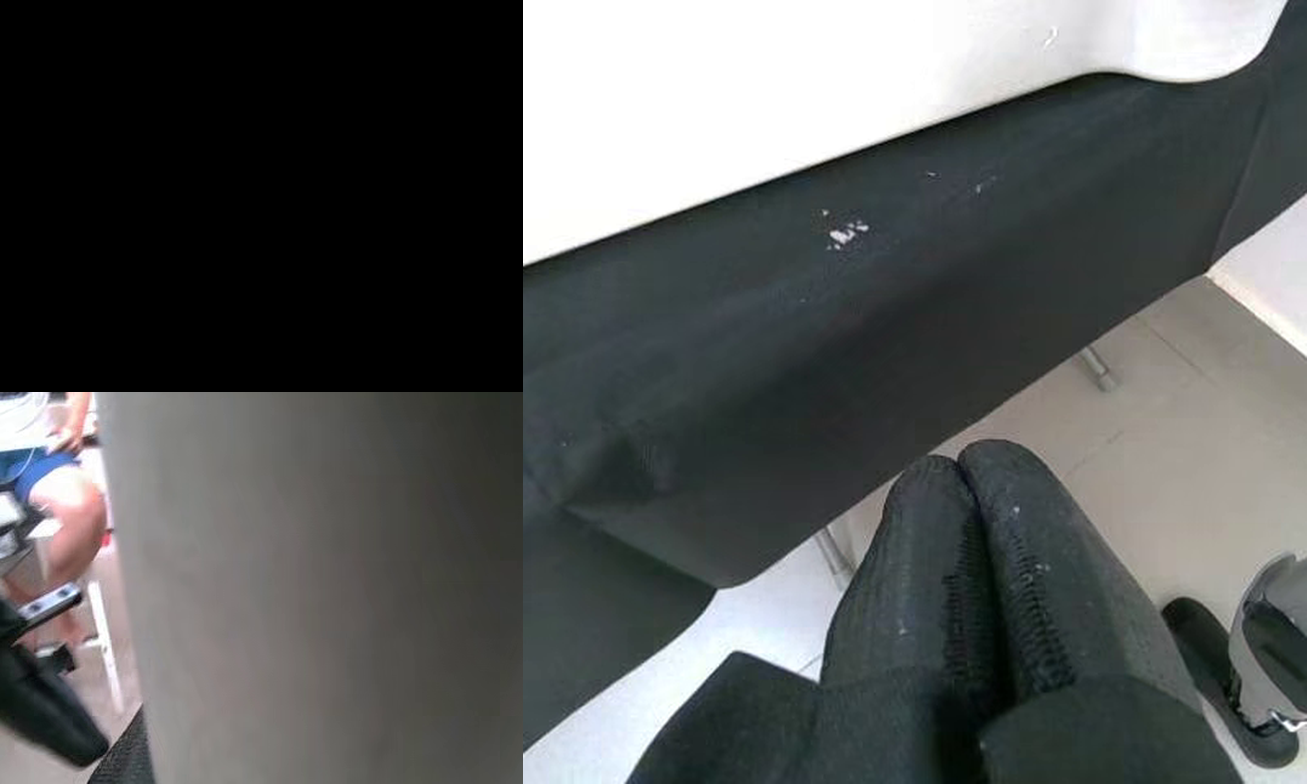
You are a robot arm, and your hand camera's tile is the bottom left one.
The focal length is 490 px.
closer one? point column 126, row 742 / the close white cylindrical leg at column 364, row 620 close white cylindrical leg at column 364, row 620
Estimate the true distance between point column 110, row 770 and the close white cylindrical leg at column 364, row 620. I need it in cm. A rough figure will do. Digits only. 4
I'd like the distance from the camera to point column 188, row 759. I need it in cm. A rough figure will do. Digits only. 6
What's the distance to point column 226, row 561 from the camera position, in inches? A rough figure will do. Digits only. 2
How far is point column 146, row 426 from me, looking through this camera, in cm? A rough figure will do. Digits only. 5
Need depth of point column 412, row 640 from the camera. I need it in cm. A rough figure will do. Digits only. 5
